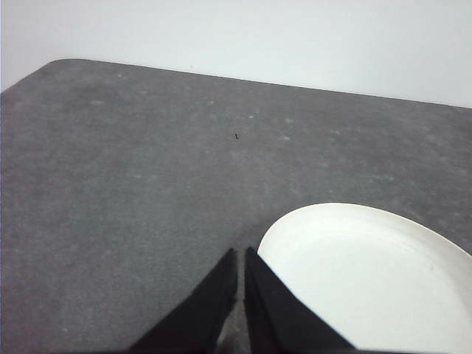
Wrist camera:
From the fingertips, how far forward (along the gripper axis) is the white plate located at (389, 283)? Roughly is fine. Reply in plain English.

The along-axis distance from the fingertips to the white plate located at (389, 283) works out to 13 cm.

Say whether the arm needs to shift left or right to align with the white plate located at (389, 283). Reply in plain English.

To reach the white plate located at (389, 283), the hand has to go right.

